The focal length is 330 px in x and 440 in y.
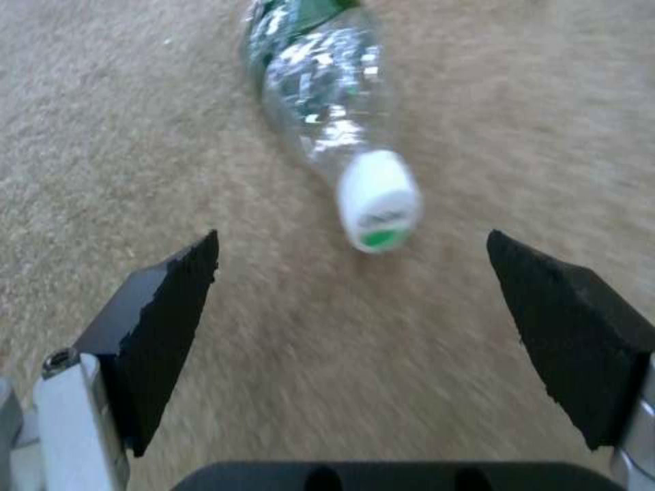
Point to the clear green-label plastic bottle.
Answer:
[327,101]

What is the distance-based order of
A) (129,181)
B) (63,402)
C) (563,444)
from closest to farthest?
1. (63,402)
2. (563,444)
3. (129,181)

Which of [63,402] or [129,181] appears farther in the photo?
[129,181]

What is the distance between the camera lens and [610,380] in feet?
0.251

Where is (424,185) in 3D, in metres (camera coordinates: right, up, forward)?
(0.060, 0.027, 0.211)

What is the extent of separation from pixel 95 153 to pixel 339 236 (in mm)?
178

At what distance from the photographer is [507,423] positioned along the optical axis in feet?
0.504

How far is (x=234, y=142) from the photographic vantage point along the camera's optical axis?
0.767ft

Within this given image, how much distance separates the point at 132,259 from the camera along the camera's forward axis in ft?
0.651

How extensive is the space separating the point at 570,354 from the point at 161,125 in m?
0.256

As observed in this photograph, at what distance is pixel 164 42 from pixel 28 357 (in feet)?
0.659

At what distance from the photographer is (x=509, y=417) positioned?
15.4cm

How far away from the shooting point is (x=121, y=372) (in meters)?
0.072

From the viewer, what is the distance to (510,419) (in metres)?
0.154

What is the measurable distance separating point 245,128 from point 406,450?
0.185 metres

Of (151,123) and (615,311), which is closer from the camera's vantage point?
(615,311)

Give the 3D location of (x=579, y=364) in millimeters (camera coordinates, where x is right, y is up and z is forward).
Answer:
(64, -24, 85)

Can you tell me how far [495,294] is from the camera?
178mm
